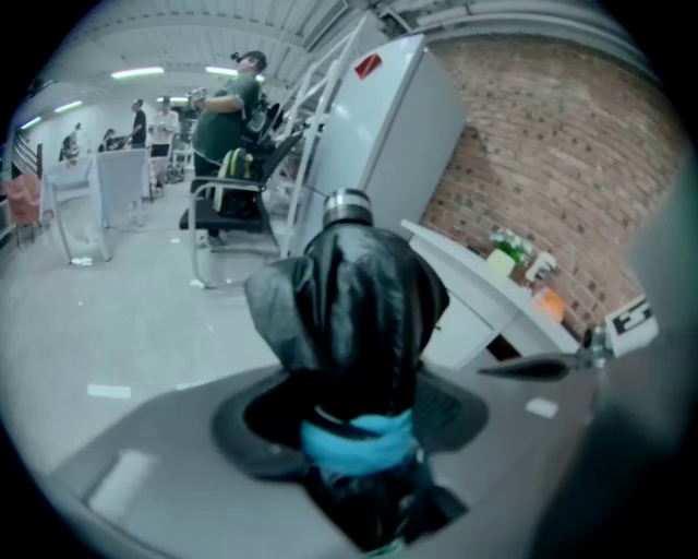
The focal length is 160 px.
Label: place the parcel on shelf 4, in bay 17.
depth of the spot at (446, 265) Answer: 369 mm.
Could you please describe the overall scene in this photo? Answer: This is a fisheye view of a bright indoor workspace with a shiny pale floor and a brick-patterned wall on the right. A robot part wrapped in black material with a blue band is in the foreground, with a tall white cabinet or fridge behind it. Several people and some tables can be seen further back on the left.
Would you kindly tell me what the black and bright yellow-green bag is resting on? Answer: The bag is on the seat of a dark chair with metal armrests.
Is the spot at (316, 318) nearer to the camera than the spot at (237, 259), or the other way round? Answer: The spot at (316, 318).
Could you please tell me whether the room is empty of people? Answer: No, there are several people in the room.
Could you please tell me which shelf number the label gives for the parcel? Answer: Shelf 4.
